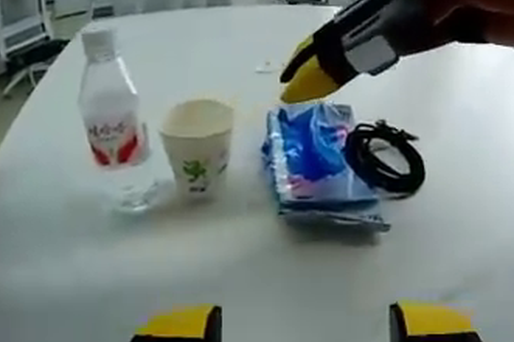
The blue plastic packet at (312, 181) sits 30.6 cm from the camera.
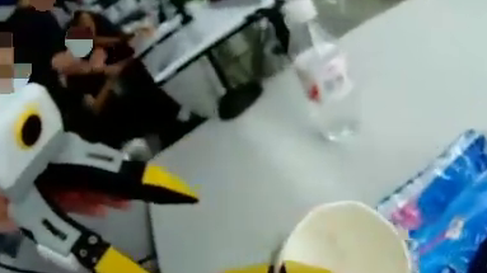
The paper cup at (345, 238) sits 11.7 cm from the camera.
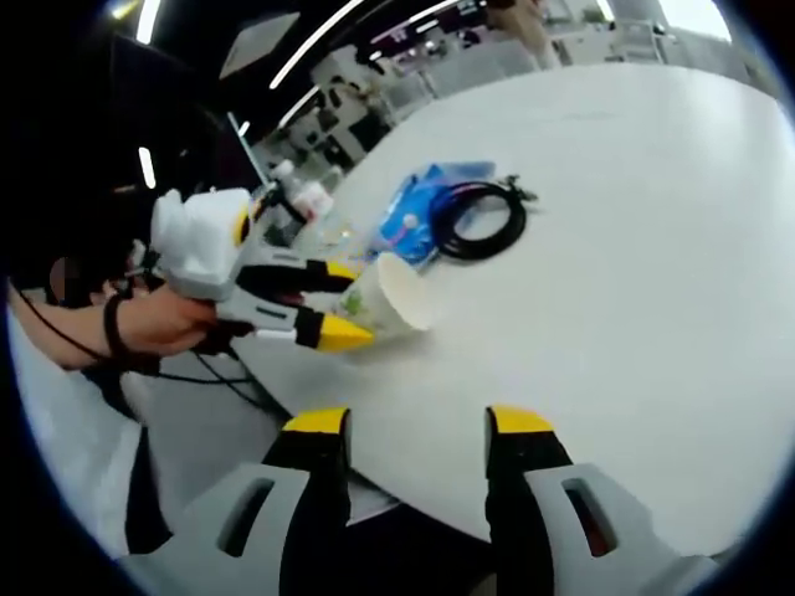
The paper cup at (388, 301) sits 19.8 cm from the camera.
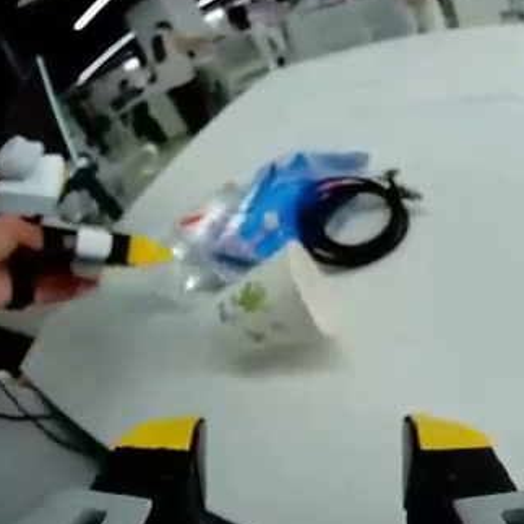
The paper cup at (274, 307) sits 22.6 cm from the camera.
